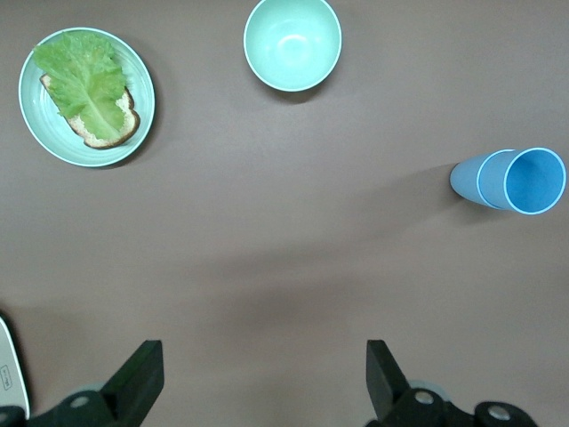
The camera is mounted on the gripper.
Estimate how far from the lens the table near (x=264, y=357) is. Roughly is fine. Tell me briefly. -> In camera coordinates, the table near (x=264, y=357) has a depth of 59 cm.
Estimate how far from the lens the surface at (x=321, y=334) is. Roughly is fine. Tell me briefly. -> In camera coordinates, the surface at (x=321, y=334) has a depth of 58 cm.
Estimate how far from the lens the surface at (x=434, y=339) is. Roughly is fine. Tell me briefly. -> In camera coordinates, the surface at (x=434, y=339) has a depth of 58 cm.
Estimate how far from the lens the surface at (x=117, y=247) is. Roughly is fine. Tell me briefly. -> In camera coordinates, the surface at (x=117, y=247) has a depth of 56 cm.
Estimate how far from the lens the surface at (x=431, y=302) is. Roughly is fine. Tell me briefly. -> In camera coordinates, the surface at (x=431, y=302) has a depth of 57 cm.
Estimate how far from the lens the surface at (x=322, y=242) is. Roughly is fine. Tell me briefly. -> In camera coordinates, the surface at (x=322, y=242) has a depth of 56 cm.
